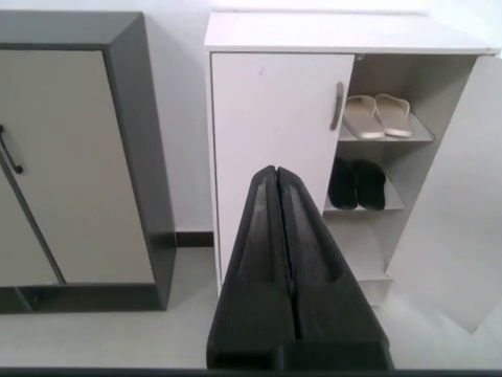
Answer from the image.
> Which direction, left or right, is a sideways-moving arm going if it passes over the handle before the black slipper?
right
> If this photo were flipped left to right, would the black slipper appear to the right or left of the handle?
left
